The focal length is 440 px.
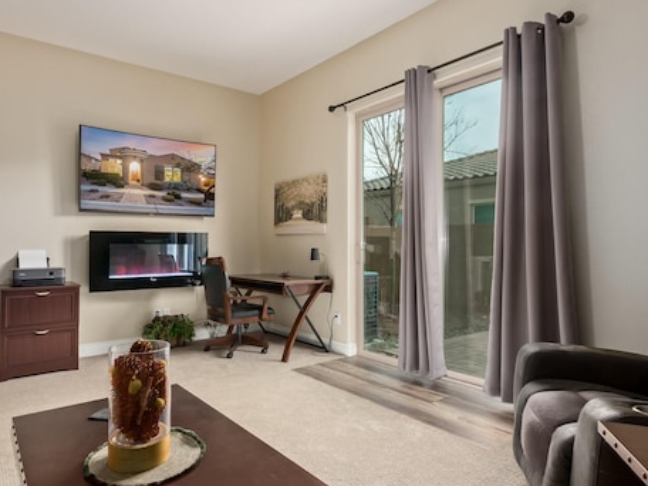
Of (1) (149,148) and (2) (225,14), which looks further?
(1) (149,148)

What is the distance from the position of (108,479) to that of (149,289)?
3501 mm

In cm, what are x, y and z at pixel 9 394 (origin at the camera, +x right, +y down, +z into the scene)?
(-223, 108, 294)

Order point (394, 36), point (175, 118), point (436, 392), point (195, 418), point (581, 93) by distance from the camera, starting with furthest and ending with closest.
point (175, 118) → point (394, 36) → point (436, 392) → point (581, 93) → point (195, 418)

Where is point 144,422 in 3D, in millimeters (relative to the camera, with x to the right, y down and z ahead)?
(-498, 497, 1181)

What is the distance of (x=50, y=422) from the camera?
1.48m

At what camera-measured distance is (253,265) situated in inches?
209

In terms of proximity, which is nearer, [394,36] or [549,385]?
[549,385]

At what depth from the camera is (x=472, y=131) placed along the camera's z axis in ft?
11.2

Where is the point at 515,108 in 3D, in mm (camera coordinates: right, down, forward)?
(1165, -828, 2848)

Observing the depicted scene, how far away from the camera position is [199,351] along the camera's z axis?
13.9 ft

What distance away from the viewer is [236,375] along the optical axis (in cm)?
352

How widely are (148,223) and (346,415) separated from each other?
284cm

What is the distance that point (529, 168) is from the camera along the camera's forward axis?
2.72m

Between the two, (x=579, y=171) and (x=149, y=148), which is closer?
(x=579, y=171)

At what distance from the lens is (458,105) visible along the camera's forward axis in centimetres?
351

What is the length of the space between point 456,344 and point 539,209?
1.34 m

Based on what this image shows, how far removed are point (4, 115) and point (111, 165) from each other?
0.95 m

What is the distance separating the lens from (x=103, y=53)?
4.07 meters

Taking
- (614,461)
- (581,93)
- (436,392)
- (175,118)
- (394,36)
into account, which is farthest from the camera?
(175,118)

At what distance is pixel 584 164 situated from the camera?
2.69 metres

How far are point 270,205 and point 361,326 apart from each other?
6.03ft

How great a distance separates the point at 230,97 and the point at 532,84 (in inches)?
136
